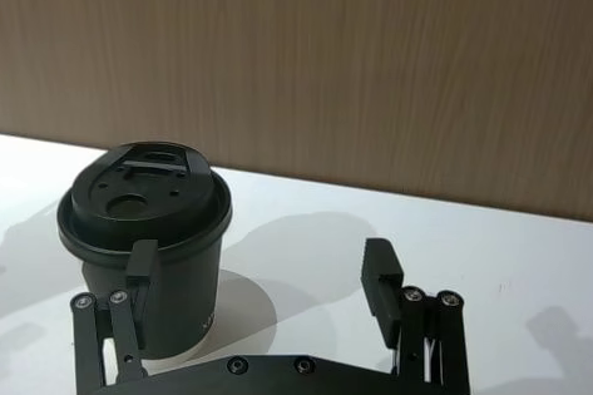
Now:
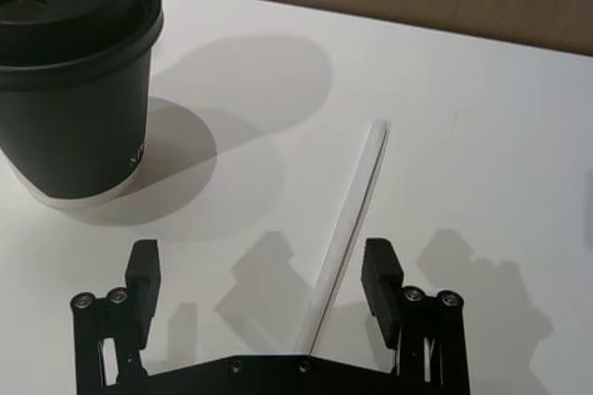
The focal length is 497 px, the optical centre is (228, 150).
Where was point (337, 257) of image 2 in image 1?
out of view
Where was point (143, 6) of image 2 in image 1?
[217, 203]
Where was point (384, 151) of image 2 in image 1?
hidden
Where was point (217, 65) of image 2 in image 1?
[278, 241]
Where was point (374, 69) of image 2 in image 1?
[419, 244]
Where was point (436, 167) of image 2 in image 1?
[484, 338]
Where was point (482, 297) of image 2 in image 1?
out of view
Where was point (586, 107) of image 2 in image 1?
out of view
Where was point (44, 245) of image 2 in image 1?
out of view
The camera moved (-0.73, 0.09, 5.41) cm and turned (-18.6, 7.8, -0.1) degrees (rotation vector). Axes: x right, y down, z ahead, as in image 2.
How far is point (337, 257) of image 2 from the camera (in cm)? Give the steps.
Match in image 1: out of view, so can't triangulate
Depth by eye ≈ 23.0 cm
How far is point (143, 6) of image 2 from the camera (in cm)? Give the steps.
Match in image 1: (217, 203)
Lens distortion: small
Without the rotation = (217, 203) rotated by (18.6, -7.8, 0.1) degrees = (147, 39)
Parallax in y = 39 − 6 = 33 px
Pixels from centre = 39 − 150 = -111 px
Depth = (focal length × move down − pixels from centre × move ahead) / parallax = (497 × 0.09 − (-111) × 5.41) / 33 = (44.73 − (-600.51)) / 33 = 645.24 / 33 = 19.6 cm
